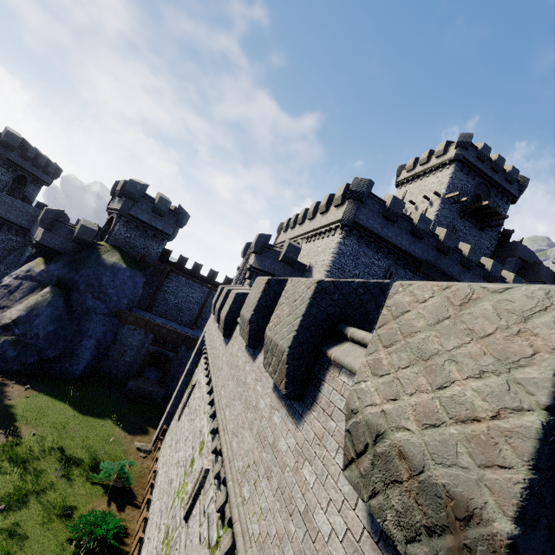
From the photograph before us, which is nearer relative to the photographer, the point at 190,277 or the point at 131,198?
the point at 131,198

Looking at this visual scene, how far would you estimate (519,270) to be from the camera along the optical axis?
3130cm

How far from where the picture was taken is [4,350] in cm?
1917

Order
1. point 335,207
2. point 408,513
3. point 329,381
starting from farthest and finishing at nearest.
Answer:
point 335,207 > point 329,381 > point 408,513

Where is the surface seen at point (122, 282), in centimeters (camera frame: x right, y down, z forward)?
(-1408, 43, 2525)

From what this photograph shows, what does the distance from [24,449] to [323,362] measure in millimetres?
18123

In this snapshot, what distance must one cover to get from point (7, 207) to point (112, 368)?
24788 mm

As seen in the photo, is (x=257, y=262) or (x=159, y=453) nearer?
(x=159, y=453)

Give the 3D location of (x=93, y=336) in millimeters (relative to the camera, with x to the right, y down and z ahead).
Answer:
(-15284, 4927, 23016)

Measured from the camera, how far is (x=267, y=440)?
178 inches

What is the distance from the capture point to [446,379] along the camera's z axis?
1727mm

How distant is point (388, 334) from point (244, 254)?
31.2 m

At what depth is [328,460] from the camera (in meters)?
3.09

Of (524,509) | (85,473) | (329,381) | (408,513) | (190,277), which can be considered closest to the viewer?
(524,509)

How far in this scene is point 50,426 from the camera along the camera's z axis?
15953 millimetres

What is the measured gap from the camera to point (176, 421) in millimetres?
16531

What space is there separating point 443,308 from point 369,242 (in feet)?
71.2

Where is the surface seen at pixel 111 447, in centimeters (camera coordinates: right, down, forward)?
(-984, 1004, 1644)

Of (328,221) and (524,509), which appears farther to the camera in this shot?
(328,221)

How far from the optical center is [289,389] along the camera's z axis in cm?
406

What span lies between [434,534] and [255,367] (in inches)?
207

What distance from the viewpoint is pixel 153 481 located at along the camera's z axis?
45.9ft

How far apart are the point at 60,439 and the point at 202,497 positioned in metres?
12.5
